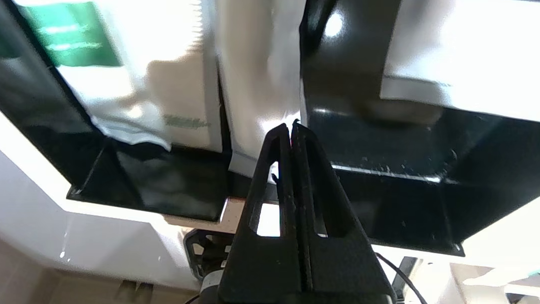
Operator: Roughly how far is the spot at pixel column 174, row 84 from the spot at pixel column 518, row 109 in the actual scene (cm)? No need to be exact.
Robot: Approx. 13 centimetres.
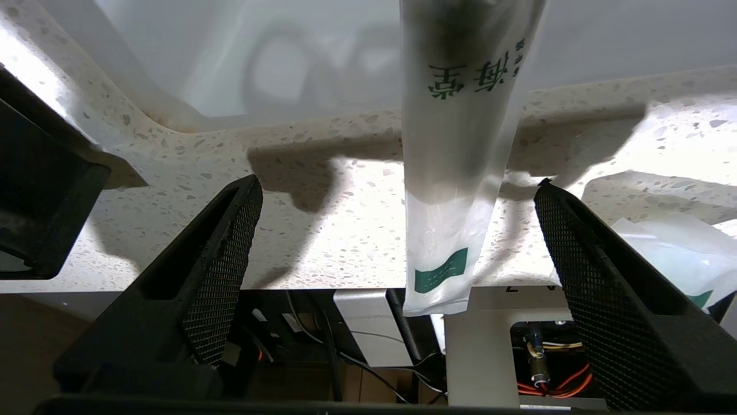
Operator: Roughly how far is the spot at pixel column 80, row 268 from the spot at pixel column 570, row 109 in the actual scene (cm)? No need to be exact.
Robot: Approx. 31 centimetres.
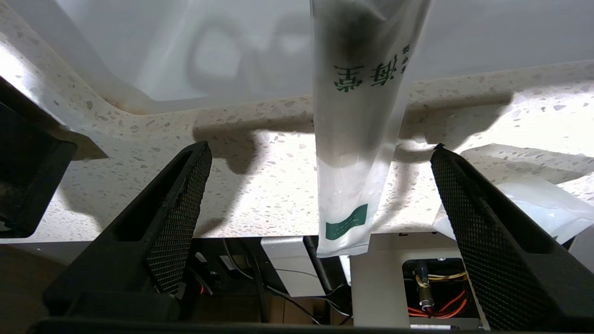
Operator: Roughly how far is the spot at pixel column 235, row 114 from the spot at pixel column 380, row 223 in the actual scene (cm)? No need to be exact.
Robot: Approx. 13 centimetres.
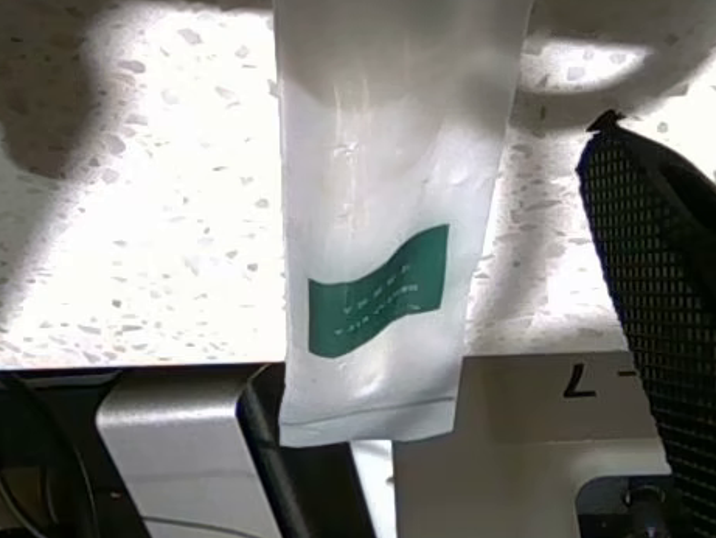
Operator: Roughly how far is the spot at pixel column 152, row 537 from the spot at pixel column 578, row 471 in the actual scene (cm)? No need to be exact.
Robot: Approx. 17 centimetres.
